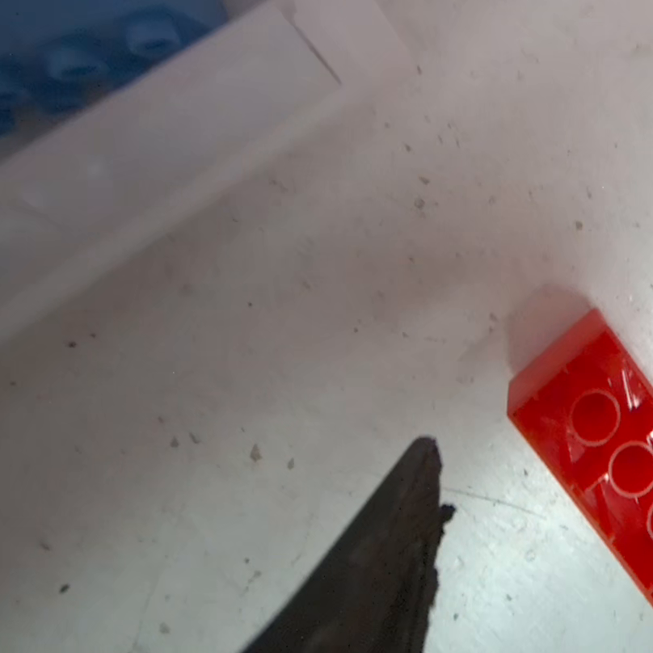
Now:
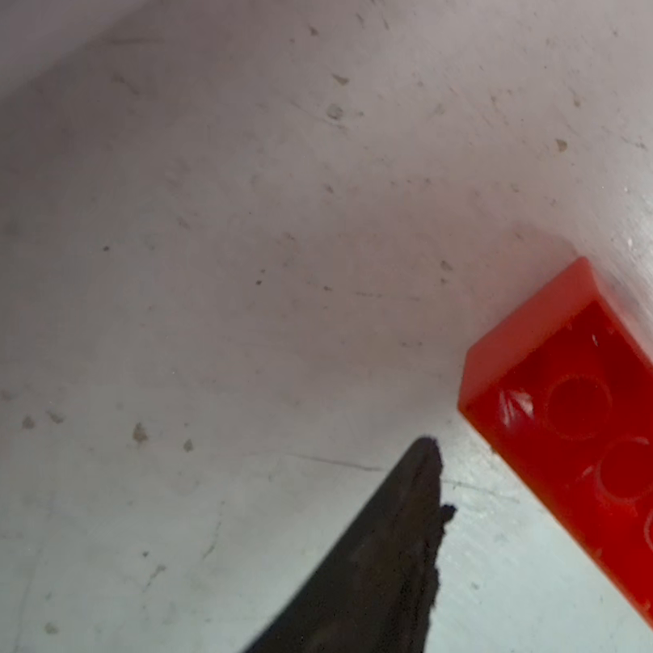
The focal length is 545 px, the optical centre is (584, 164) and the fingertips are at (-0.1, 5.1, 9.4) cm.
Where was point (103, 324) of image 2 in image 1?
[240, 363]
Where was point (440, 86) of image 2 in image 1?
[492, 184]
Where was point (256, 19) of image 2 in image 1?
[370, 140]
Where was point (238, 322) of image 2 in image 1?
[338, 362]
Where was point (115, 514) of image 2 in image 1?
[229, 524]
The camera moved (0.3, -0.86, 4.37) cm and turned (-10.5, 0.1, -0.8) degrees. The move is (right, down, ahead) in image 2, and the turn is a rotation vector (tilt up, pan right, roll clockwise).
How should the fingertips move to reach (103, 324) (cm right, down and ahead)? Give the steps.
Match in image 1: (240, 363)
Lens distortion: small
Corrected for the turn = (240, 363) rotated by (10.5, -0.1, 0.8) degrees = (253, 251)
Shift in x = 253 − 103 = 150 px
Pixels from centre = 253 − 584 = -331 px
Depth = (focal length × move right − pixels from centre × move ahead) ÷ shift = (545 × 0.3 − (-331) × 4.37) ÷ 150 = (163.5 − (-1446.47)) ÷ 150 = 1609.97 ÷ 150 = 10.7 cm
Right of the camera ≈ -9.5 cm
Down from the camera ≈ 3.0 cm
Offset = (right, down, depth) − fingertips = (-9.5, 3.0, 10.7) − (-0.1, 5.1, 9.4) = (-9.4, -2.1, 1.3) cm
If I closed now, would that point be between the fingertips? no
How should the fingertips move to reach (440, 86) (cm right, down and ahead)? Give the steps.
Match in image 1: (492, 184)
Lens distortion: small
Corrected for the turn = (492, 184) rotated by (10.5, -0.1, 0.8) degrees = (490, 82)
Shift in x = 490 − 440 = 50 px
Pixels from centre = 490 − 584 = -94 px
Depth = (focal length × move right − pixels from centre × move ahead) ÷ shift = (545 × 0.3 − (-94) × 4.37) ÷ 50 = (163.5 − (-410.78)) ÷ 50 = 574.28 ÷ 50 = 11.5 cm
Right of the camera ≈ -3.1 cm
Down from the camera ≈ -1.5 cm
Offset = (right, down, depth) − fingertips = (-3.1, -1.5, 11.5) − (-0.1, 5.1, 9.4) = (-3.0, -6.6, 2.1) cm
If I closed now, would that point be between the fingertips? no
